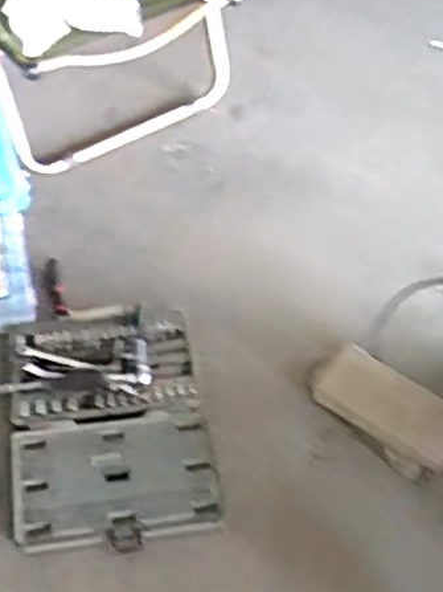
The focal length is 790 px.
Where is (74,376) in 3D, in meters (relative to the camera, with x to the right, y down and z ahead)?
(-0.232, 0.126, 1.246)

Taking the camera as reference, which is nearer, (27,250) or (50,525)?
(50,525)

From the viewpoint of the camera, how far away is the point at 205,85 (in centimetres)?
178.1

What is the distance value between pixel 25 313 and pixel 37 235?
0.202m

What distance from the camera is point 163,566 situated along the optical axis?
1099mm

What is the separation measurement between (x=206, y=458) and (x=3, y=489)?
0.301 meters

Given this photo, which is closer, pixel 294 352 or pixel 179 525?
pixel 179 525

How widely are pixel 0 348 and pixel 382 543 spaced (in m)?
0.663

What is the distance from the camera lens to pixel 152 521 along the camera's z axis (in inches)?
44.03

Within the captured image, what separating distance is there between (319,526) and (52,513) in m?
0.400

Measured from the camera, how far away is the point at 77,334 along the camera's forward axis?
1.302 m

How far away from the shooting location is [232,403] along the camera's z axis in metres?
1.321

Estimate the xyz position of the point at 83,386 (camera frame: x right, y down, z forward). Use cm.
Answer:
(-21.6, 14.0, 123.8)

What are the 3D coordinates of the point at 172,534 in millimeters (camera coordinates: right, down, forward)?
(-70, 329, 1127)

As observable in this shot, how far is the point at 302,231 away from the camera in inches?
62.85

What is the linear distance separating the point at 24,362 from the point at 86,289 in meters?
0.218

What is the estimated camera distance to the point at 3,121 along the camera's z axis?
145.1 centimetres

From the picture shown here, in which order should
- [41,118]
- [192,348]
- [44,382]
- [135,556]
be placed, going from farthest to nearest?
[41,118] > [192,348] > [44,382] > [135,556]

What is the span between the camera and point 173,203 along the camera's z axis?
1600 mm

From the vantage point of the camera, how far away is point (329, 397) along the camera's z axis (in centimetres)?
122.0

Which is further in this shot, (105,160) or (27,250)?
(105,160)

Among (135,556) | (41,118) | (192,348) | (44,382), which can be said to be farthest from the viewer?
(41,118)

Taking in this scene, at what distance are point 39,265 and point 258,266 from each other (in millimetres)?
416
